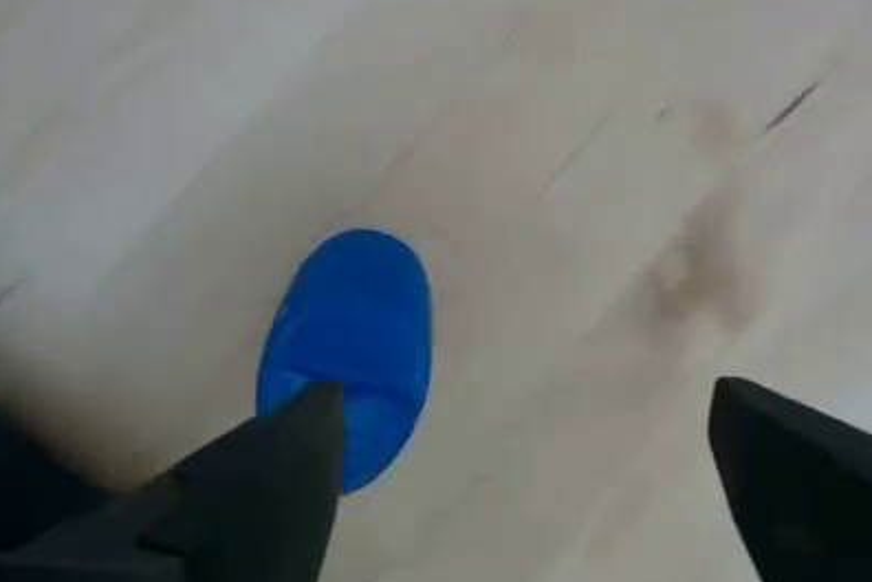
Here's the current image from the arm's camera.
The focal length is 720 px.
(1) Tell me the along-axis distance from the gripper's tips to the blue bottle at column 351, row 349. Report lengths in centimetres.
Solution: 6.4
(2) What is the lateral distance, with direction, from the gripper tips to the blue bottle at column 351, row 349 (centimetres)? Count right as positive.
Solution: -3.6
